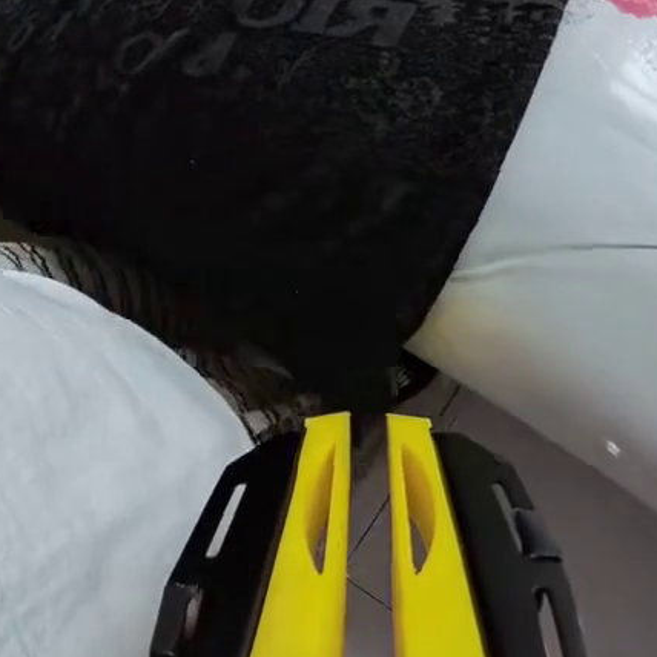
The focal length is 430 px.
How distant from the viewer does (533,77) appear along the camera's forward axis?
0.375 feet

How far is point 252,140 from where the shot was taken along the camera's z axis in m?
0.154

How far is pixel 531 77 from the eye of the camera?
115 millimetres

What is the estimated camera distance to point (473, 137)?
4.76 inches

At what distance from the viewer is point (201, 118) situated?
158 mm

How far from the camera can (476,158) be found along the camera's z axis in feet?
0.397

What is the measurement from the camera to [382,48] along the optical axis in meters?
0.130

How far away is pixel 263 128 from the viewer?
5.96 inches
